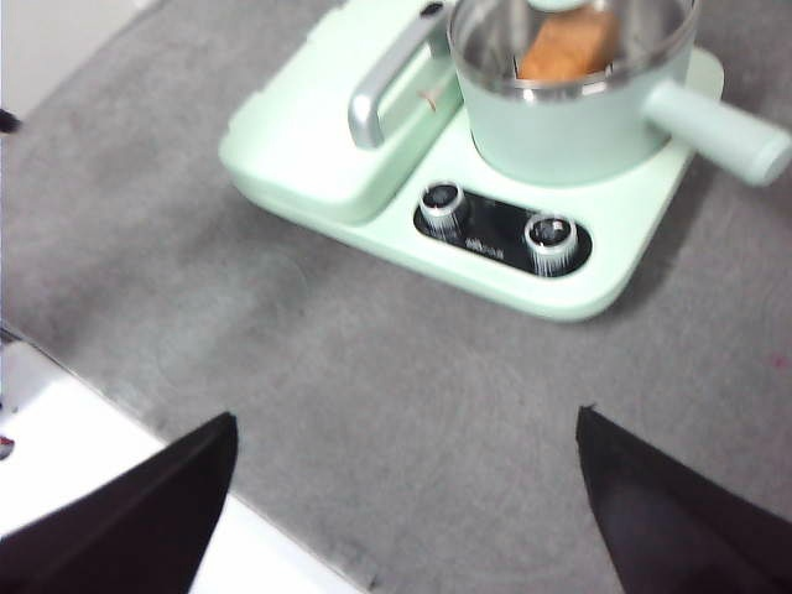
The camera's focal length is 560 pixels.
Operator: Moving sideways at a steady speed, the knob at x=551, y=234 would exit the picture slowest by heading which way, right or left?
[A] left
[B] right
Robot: [A]
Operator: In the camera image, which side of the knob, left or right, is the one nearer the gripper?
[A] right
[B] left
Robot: [B]
